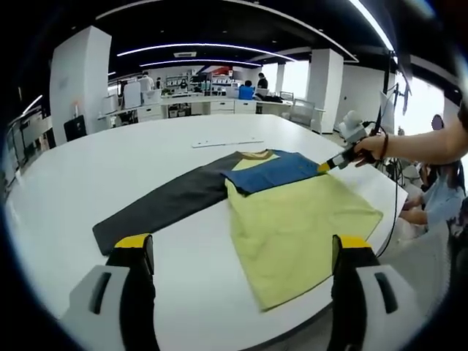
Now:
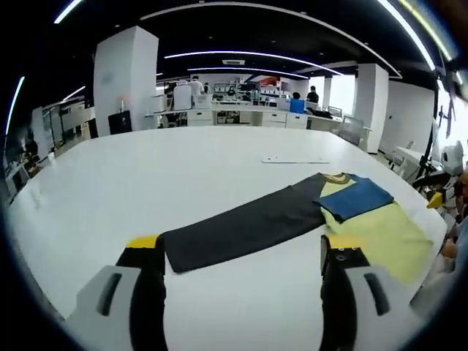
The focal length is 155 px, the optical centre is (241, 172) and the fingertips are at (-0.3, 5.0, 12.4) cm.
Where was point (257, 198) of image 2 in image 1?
[169, 181]
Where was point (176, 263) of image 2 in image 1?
[105, 248]
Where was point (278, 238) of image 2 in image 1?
[183, 213]
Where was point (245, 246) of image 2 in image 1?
[155, 225]
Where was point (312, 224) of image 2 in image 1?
[216, 198]
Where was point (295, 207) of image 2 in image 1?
[201, 183]
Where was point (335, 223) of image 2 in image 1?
[238, 196]
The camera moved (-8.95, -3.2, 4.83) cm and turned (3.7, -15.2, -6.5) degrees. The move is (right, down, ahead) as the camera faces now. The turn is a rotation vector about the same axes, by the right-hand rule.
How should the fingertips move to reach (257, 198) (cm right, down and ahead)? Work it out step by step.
Match in image 1: (169, 181)
Lens distortion: too large to triangulate
Estimated depth ≈ 35.4 cm
Right of the camera ≈ 3.9 cm
Down from the camera ≈ 6.0 cm
Offset = (right, down, depth) - fingertips = (3.9, 6.0, 35.4) - (-0.3, 5.0, 12.4) = (4.2, 1.0, 23.0) cm
Is that point where the fingertips would close? no
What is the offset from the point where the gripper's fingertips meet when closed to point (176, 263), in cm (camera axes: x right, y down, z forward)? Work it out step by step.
Match in image 1: (105, 248)
Lens distortion: too large to triangulate
Estimated depth ≈ 19.3 cm
Right of the camera ≈ -10.0 cm
Down from the camera ≈ 14.0 cm
Offset = (right, down, depth) - fingertips = (-10.0, 14.0, 19.3) - (-0.3, 5.0, 12.4) = (-9.7, 9.0, 6.9) cm
Is that point where the fingertips would close? no
